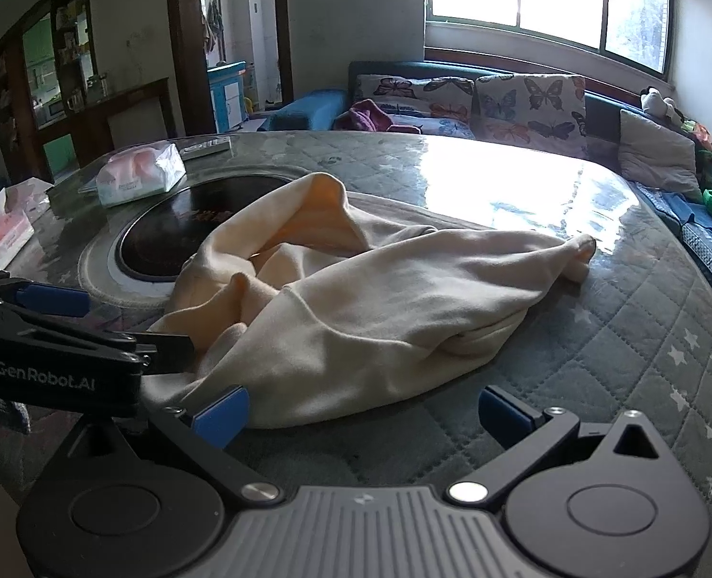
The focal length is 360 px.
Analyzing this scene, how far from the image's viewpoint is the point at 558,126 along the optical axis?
1508 mm

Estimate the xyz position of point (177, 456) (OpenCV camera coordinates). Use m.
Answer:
(-0.042, 0.039, 0.069)

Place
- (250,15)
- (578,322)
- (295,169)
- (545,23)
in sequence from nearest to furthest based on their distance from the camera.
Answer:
(578,322) → (295,169) → (545,23) → (250,15)

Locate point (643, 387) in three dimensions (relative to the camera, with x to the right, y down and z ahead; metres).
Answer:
(0.209, 0.069, 0.189)

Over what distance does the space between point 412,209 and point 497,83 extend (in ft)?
5.392

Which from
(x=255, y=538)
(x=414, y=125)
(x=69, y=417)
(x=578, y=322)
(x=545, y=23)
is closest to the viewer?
(x=255, y=538)

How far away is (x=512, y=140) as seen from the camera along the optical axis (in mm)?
1585

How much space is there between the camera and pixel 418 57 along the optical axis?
66.48 inches

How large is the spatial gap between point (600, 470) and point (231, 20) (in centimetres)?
461.5

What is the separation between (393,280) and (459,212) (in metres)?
0.178

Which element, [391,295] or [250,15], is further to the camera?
[250,15]

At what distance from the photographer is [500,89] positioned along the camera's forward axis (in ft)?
4.972

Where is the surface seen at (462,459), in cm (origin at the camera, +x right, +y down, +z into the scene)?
(5.6, 9.0, 16.7)

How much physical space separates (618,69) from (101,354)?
10.470 ft

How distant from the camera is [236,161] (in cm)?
52.9

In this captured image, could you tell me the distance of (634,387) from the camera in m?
0.191

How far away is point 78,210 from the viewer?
0.456 m

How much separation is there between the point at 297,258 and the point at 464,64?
223.1cm

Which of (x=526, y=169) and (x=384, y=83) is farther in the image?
(x=384, y=83)

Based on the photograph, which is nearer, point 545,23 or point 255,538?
point 255,538

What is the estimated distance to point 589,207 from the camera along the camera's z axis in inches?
15.69

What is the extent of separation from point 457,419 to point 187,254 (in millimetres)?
292

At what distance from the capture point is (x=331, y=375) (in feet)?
0.638
